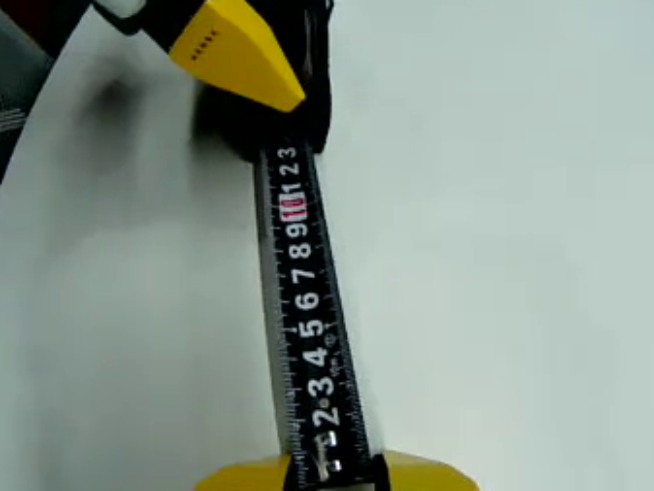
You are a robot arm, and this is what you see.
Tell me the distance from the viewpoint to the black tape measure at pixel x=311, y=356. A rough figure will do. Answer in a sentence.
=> From the viewpoint of this photo, the black tape measure at pixel x=311, y=356 is 13 centimeters away.
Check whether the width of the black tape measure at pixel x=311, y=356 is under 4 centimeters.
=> yes
